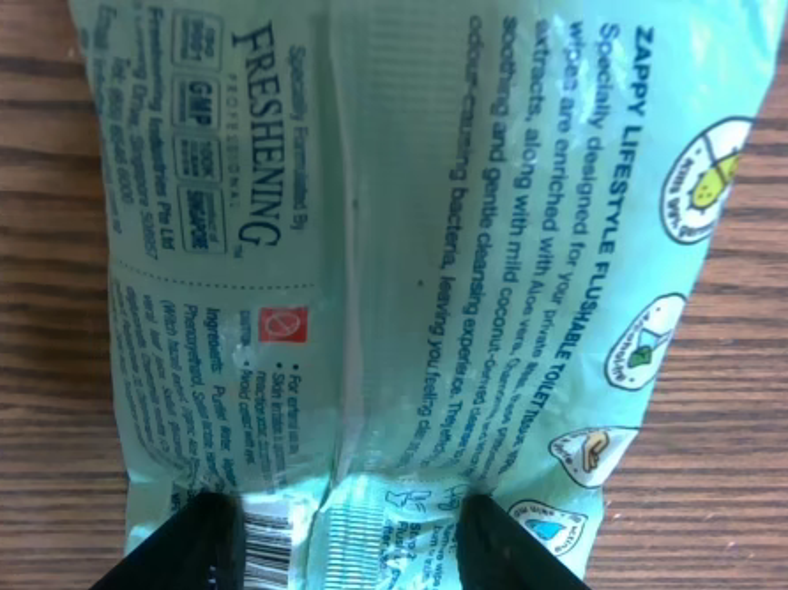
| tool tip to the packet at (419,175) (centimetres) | 5.8 |
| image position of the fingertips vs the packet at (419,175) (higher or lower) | lower |
